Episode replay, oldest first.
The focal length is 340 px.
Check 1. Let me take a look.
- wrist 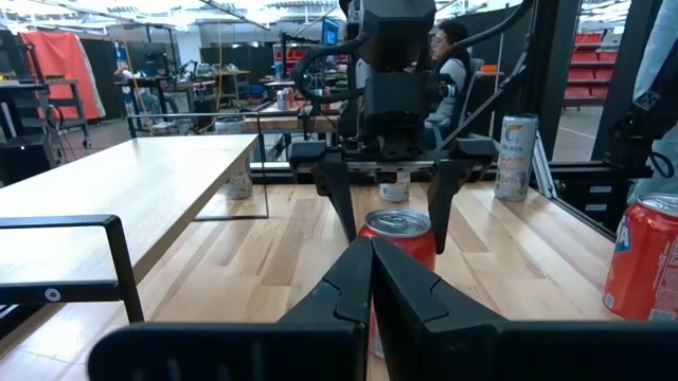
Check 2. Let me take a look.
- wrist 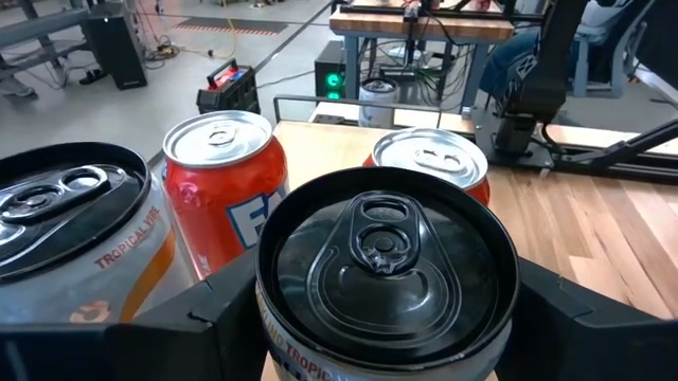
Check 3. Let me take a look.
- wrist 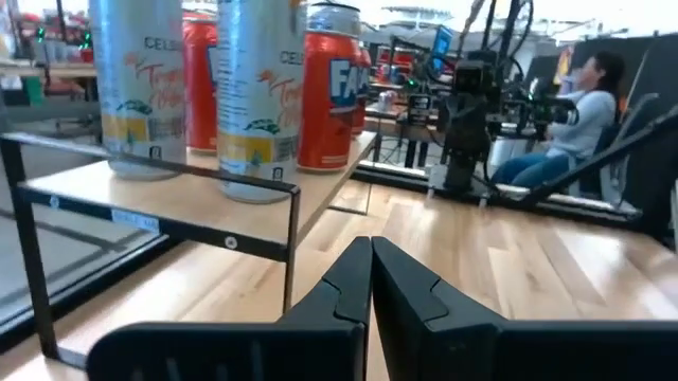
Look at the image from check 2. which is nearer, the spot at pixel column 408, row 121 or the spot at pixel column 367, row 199 the spot at pixel column 367, row 199
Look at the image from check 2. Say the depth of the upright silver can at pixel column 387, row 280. about 7.0 centimeters
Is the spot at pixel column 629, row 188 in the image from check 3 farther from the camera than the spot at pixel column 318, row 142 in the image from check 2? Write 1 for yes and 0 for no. 1
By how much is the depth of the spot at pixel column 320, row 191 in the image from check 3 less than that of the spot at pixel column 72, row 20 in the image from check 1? 370.3 centimeters
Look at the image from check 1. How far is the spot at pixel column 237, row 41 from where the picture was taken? about 405.4 centimeters
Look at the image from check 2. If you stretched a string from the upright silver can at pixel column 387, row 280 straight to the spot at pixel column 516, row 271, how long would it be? about 2.9 centimeters
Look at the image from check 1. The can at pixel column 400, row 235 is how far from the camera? about 26.7 centimeters
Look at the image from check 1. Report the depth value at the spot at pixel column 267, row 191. about 73.3 centimeters
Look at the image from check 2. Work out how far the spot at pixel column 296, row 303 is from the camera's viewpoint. about 6.9 centimeters
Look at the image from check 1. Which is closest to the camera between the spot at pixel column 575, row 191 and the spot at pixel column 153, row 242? the spot at pixel column 153, row 242
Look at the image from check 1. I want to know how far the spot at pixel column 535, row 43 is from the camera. about 66.3 centimeters
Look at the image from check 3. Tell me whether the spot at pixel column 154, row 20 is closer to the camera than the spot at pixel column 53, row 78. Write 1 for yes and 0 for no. 1
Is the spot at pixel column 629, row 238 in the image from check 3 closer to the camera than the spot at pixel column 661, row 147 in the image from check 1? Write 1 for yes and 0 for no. 1
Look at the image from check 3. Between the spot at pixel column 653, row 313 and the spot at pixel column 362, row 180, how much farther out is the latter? about 37.6 centimeters
